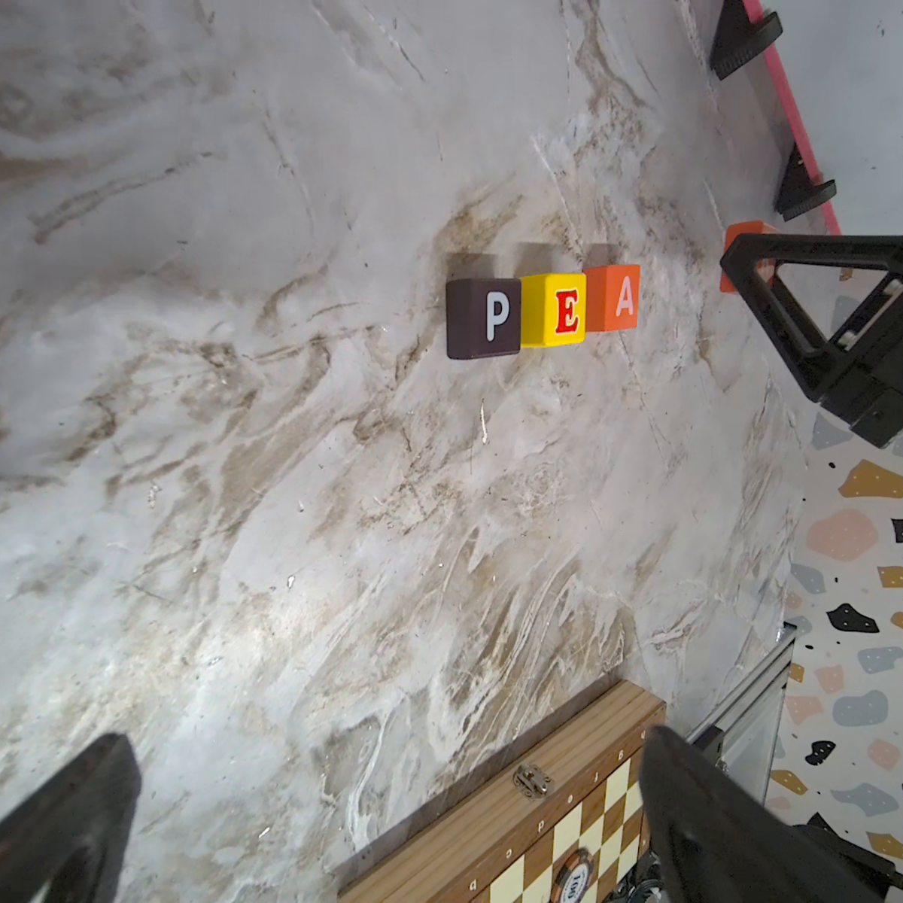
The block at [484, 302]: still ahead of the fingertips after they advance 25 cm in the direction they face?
No
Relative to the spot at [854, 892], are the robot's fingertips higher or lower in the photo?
The robot's fingertips are higher in the photo.
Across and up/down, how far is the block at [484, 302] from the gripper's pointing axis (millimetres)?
You'd move 38 mm right and 52 mm up.
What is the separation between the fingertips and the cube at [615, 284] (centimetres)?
24 cm.
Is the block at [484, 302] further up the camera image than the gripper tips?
Yes.
